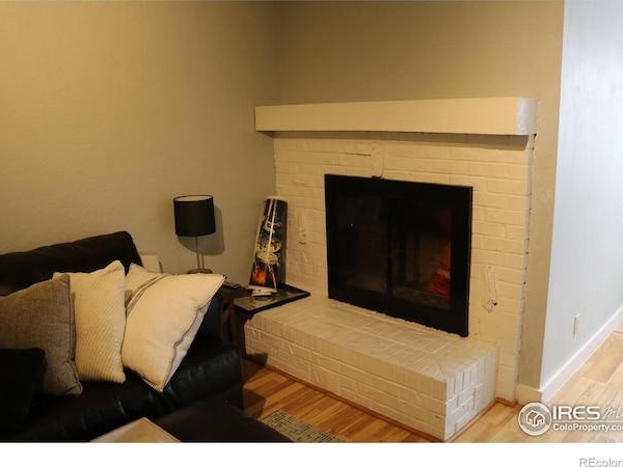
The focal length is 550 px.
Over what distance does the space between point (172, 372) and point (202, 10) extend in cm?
213

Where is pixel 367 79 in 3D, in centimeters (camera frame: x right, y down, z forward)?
(33, -90, 323)

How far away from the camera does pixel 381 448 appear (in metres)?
1.65

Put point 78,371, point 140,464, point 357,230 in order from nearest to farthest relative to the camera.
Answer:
point 140,464, point 78,371, point 357,230

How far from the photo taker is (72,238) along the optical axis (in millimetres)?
2866

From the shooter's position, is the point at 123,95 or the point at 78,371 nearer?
the point at 78,371

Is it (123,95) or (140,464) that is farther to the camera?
(123,95)

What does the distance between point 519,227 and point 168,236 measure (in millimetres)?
1971

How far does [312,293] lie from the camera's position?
3.69 metres

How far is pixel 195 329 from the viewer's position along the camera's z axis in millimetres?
2357

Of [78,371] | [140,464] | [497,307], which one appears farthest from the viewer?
[497,307]

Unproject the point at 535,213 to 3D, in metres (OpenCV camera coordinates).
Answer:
(1.06, -0.10, 2.60)

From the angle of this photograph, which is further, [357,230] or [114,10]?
[357,230]

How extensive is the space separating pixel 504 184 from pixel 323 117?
1153 mm

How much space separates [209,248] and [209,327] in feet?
3.40

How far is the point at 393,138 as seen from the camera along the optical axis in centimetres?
305

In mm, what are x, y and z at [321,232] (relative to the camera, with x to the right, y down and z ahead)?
(64, -3, 3576)

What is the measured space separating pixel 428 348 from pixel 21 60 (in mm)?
2403

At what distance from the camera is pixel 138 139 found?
3066mm

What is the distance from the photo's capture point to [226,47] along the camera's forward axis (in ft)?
11.2

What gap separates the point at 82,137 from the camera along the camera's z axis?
9.33ft

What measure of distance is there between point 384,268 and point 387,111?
0.92m

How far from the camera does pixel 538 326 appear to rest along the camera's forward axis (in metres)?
2.70
